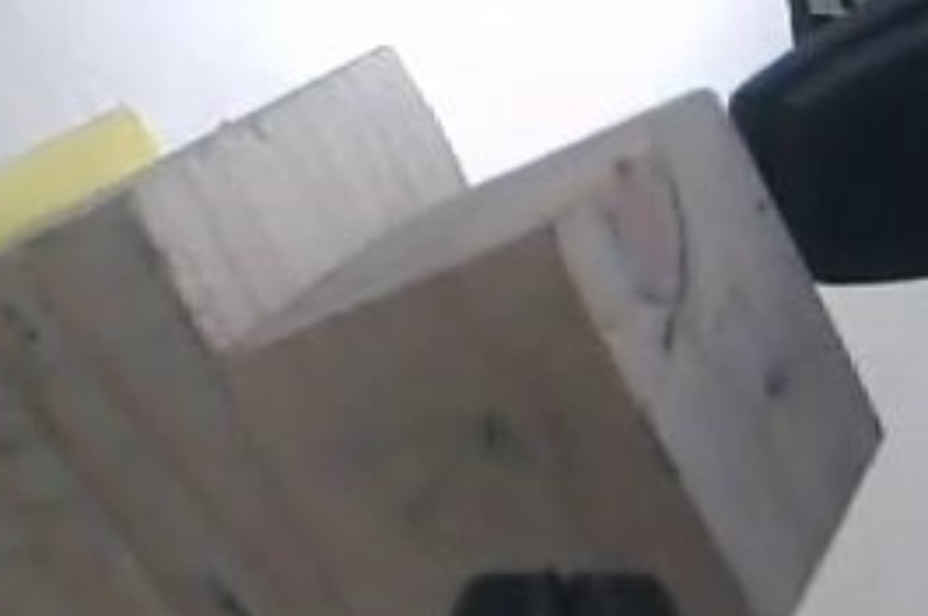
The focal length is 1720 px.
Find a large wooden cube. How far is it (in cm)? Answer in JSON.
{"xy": [586, 372], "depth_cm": 13.8}
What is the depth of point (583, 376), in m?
0.138
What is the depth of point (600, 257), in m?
0.139
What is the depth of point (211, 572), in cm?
16.6
